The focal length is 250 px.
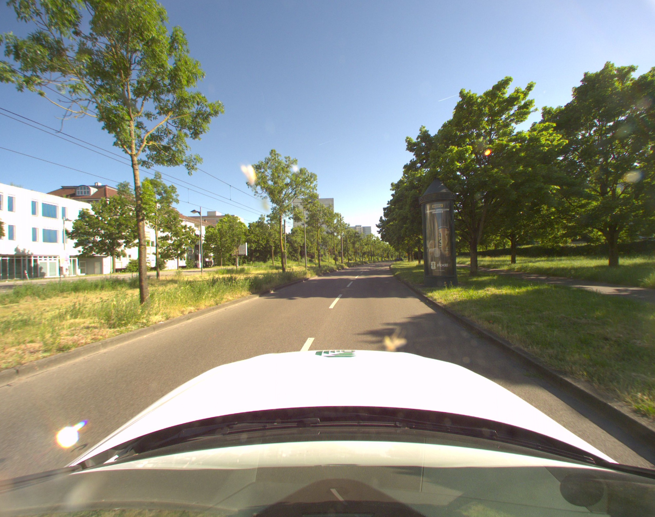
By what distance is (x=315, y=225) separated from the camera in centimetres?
2762

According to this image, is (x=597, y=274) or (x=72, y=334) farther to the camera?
(x=597, y=274)

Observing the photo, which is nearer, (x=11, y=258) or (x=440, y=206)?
(x=440, y=206)

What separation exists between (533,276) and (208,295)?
53.1 feet

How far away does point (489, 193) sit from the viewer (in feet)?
51.0

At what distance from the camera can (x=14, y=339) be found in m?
4.23

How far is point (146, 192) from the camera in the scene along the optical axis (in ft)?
21.4

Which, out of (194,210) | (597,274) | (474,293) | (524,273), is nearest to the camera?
(474,293)

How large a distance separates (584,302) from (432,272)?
5884mm

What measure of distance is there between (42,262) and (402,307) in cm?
4622

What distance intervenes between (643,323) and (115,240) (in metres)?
41.2

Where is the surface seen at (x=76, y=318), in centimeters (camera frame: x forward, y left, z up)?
(556, 580, -138)

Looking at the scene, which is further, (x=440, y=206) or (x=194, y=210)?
(x=194, y=210)

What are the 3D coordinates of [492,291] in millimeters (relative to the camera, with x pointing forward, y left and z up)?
(7877, -5166, -1108)

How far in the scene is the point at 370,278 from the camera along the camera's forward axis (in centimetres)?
1858

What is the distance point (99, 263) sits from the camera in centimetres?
4023

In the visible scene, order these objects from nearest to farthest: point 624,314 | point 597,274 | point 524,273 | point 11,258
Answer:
point 624,314 < point 597,274 < point 524,273 < point 11,258

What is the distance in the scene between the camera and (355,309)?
24.3 feet

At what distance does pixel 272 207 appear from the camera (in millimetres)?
17957

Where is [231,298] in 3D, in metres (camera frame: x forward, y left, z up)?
(8.47, 3.49, -1.40)

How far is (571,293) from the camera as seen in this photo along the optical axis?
7.07m

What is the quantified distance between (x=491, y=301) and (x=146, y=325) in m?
8.43

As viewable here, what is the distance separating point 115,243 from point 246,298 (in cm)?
3171
